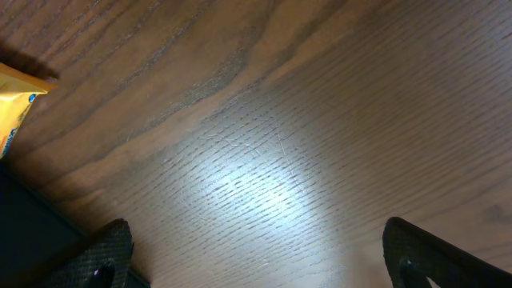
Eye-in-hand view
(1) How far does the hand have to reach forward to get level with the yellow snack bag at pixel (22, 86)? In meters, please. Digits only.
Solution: 0.069
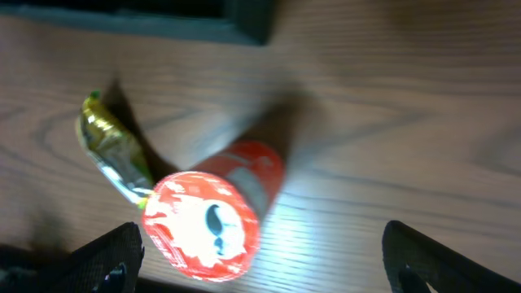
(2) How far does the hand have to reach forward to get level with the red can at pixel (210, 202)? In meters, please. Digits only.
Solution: 0.051
